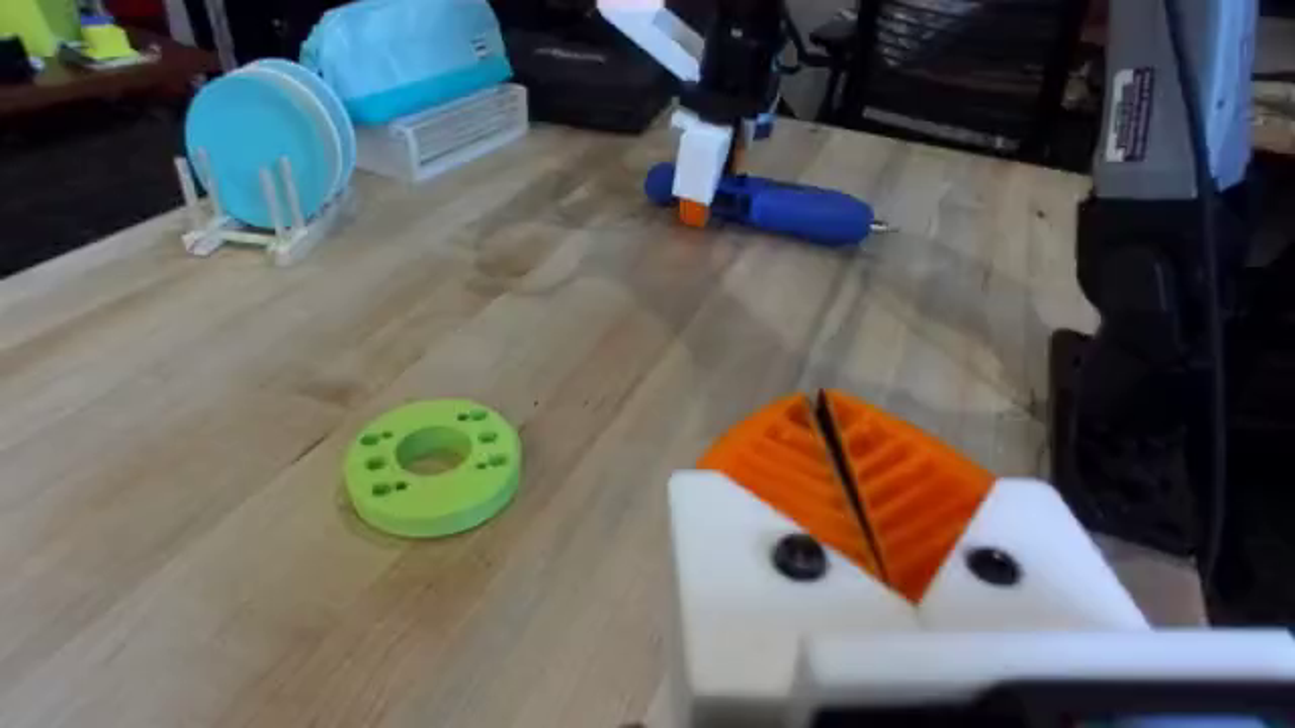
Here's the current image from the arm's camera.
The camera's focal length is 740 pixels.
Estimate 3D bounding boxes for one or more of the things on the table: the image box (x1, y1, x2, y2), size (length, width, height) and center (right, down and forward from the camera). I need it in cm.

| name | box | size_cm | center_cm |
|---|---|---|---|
| green plastic ring | [344, 400, 522, 538] | [8.7, 8.2, 2.1] | [-11.2, 5.7, 38.9] |

